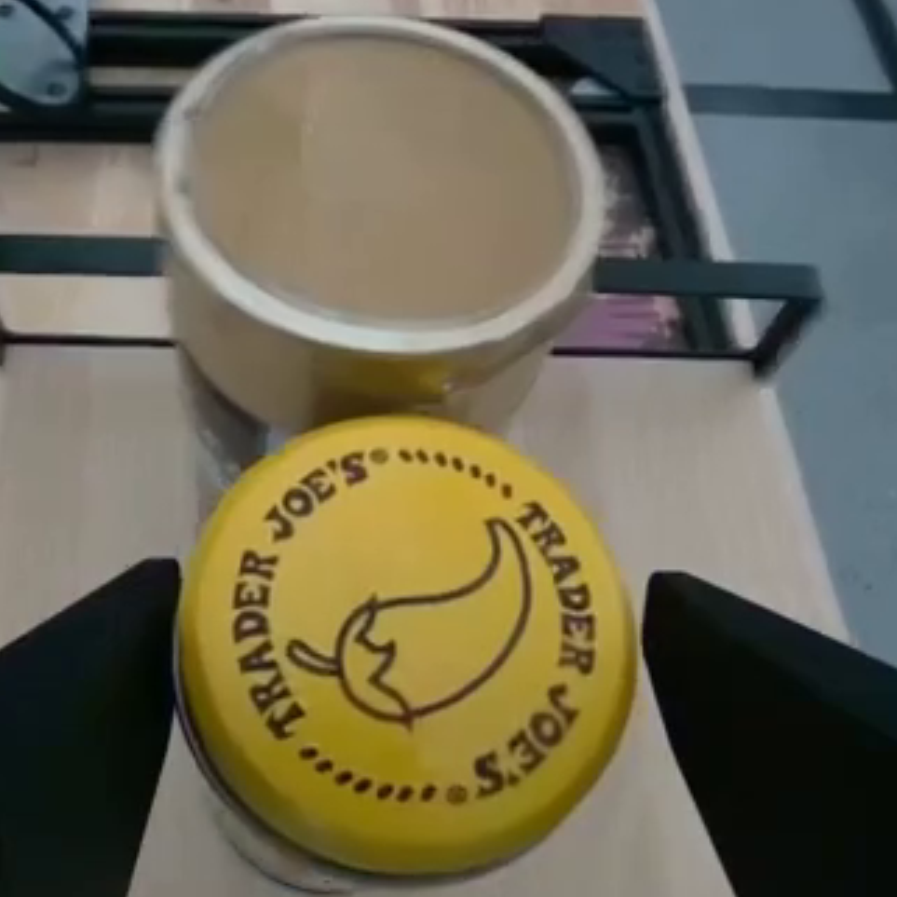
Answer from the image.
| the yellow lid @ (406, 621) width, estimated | 1.8 inches. |
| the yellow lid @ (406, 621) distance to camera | 3.5 inches. |
